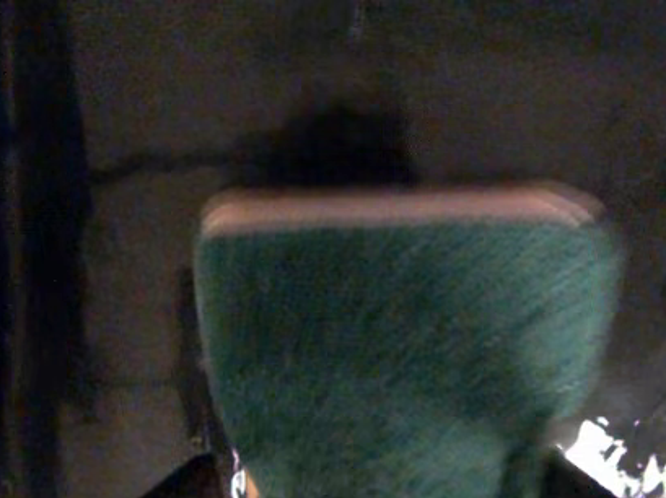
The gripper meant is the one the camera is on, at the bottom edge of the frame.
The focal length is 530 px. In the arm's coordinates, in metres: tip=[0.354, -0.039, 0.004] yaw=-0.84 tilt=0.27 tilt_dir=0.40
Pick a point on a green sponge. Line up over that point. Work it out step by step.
Green sponge: at (412, 358)
Where the gripper would land: (377, 481)
Error right in the picture ≈ 0.006 m
Error up in the picture ≈ 0.024 m
Picture right, in the arm's axes = (cos(yaw), sin(yaw)) = (cos(-0.84), sin(-0.84)) = (0.667, -0.745)
Picture up, in the arm's axes = (-sin(yaw), cos(yaw)) = (0.745, 0.667)
Move = error right · picture right + error up · picture up = 0.006 · (0.667, -0.745) + 0.024 · (0.745, 0.667) = (0.022, 0.012) m
Target = tip + move = (0.354, -0.039) + (0.022, 0.012) = (0.376, -0.027) m
Distance to move = √(0.022² + 0.012²) = 0.025 m
Lined up before the move (within 0.02 m)? 0.025 ≥ 0.02, so no
